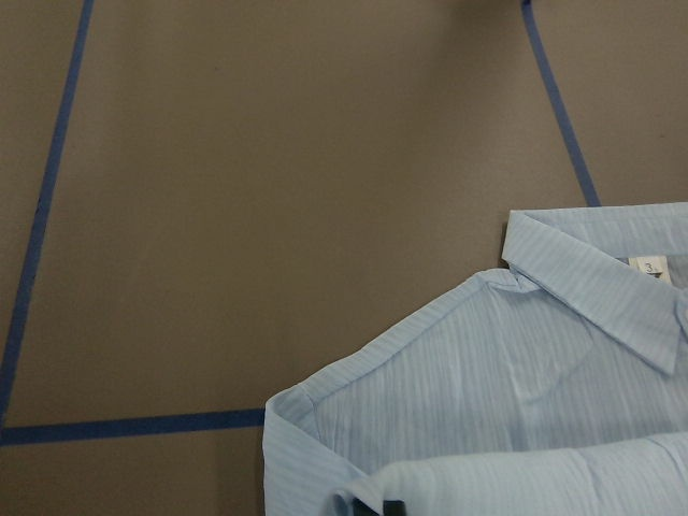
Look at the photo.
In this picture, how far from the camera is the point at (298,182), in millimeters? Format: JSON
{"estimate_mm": 373}
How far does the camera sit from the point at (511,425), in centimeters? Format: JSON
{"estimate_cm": 29.1}
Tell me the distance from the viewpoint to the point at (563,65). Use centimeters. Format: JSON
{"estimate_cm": 42.4}
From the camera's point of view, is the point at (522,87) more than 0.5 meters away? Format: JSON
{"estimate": false}
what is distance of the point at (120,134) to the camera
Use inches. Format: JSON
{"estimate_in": 15.4}
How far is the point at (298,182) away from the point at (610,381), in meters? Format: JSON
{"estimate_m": 0.246}
